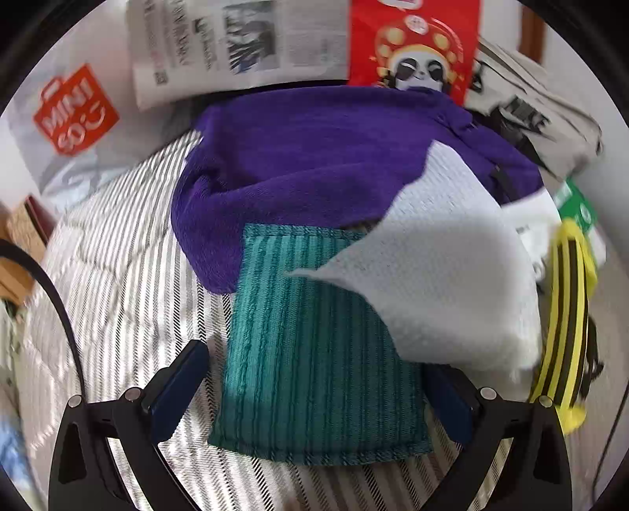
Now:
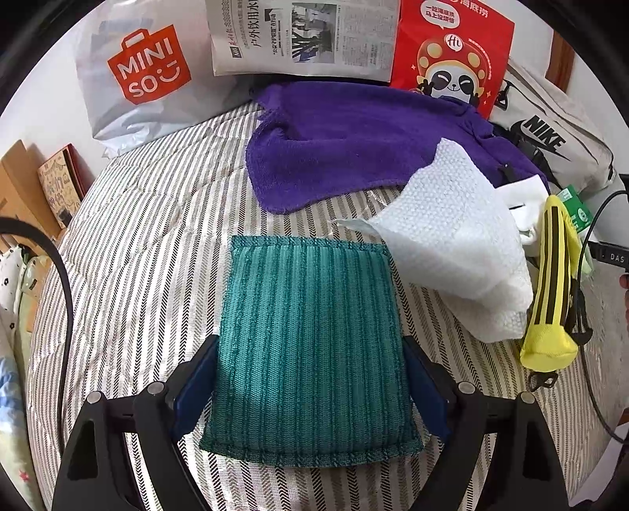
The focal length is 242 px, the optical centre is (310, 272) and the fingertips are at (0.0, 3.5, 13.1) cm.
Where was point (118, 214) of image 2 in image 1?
[67, 291]
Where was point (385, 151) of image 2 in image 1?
[350, 179]
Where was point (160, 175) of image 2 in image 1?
[99, 242]
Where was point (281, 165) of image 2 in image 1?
[217, 227]
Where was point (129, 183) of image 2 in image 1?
[74, 252]
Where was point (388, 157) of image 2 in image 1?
[354, 187]
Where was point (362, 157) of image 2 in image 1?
[320, 195]
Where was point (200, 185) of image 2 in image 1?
[136, 254]
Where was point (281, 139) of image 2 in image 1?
[206, 195]
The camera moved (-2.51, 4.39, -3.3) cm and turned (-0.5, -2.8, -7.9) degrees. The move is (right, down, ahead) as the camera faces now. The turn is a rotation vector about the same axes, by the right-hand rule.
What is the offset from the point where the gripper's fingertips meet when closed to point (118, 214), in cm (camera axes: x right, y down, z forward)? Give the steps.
In image 1: (67, 291)
Lens distortion: too large to triangulate
Depth by eye ~ 17.2 cm
Right of the camera ~ -18.4 cm
Down from the camera ~ -5.6 cm
Offset = (right, down, depth) - fingertips = (-18.4, -5.6, 17.2) - (0.0, 3.5, 13.1) = (-18.4, -9.1, 4.1) cm
If I closed now, would that point be between the fingertips? no
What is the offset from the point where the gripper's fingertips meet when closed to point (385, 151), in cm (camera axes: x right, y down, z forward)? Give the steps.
In image 1: (350, 179)
Lens distortion: too large to triangulate
Depth by eye ~ 15.5 cm
Right of the camera ~ 5.5 cm
Down from the camera ~ -8.9 cm
Offset = (right, down, depth) - fingertips = (5.5, -8.9, 15.5) - (0.0, 3.5, 13.1) = (5.5, -12.4, 2.4) cm
If I closed now, would that point be between the fingertips? no
